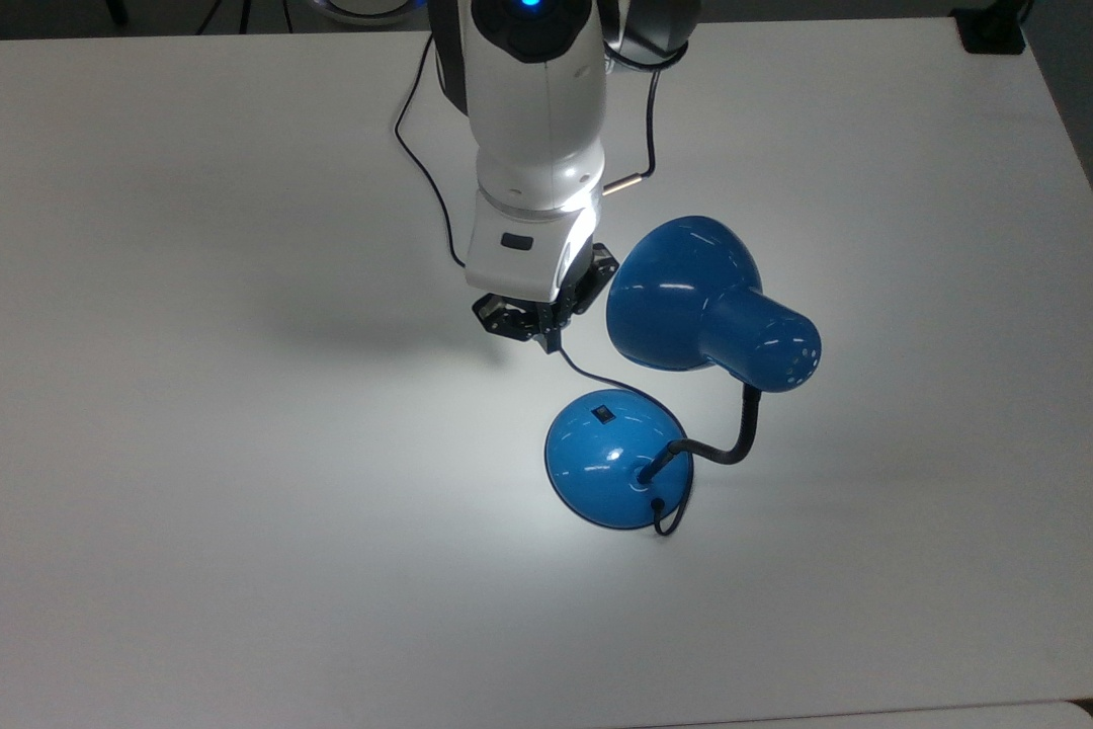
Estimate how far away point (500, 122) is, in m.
0.538
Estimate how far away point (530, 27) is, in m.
0.502
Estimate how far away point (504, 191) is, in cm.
59.5
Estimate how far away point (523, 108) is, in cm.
52.4
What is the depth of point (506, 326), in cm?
74.1
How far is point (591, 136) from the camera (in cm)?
55.9
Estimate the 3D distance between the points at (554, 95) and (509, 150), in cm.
4.9
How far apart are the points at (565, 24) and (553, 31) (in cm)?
0.8
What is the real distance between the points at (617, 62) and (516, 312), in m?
0.231
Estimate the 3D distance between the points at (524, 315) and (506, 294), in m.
0.163
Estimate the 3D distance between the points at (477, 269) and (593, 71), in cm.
15.1
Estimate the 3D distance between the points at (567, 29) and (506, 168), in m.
0.099
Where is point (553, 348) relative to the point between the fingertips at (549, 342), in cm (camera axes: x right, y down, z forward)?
0.2, 0.6, -1.2
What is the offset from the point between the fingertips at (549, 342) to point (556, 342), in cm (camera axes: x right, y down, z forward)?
0.4, 0.0, -1.6
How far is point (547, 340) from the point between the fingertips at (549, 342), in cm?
2.2
